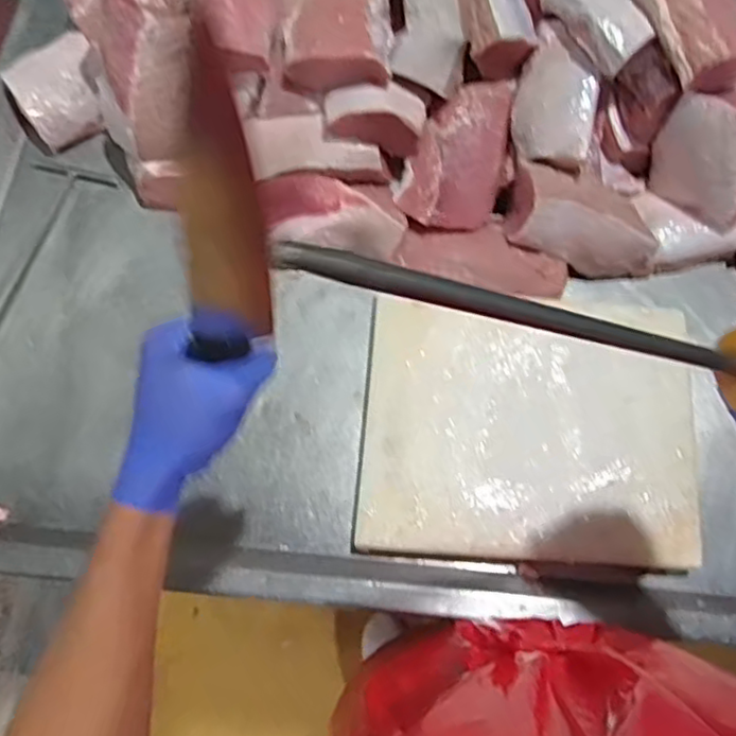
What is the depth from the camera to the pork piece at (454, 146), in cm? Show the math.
Edges: (464, 85), (464, 230)
Physical span across the line of sight: about 17.2 cm
Span in pixels = 230 - 85 = 145 px
Focal length: about 700 px
Depth = focal length * physical span / span in pixels = 700 * 17.2 / 145 = 83.0 cm
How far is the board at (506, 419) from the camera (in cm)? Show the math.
Edges: (361, 439), (697, 441)
Physical span across the line of sight: about 36.7 cm
Span in pixels = sqrt((697 - 361)^2 + (441 - 439)^2) = 336 px
Depth = focal length * physical span / span in pixels = 700 * 36.7 / 336 = 76.5 cm
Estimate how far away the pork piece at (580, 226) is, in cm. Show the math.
Edges: (507, 213), (658, 245)
Physical span across the line of sight: about 18.2 cm
Span in pixels = sqrt((658 - 507)^2 + (245 - 213)^2) = 154 px
Depth = focal length * physical span / span in pixels = 700 * 18.2 / 154 = 82.7 cm
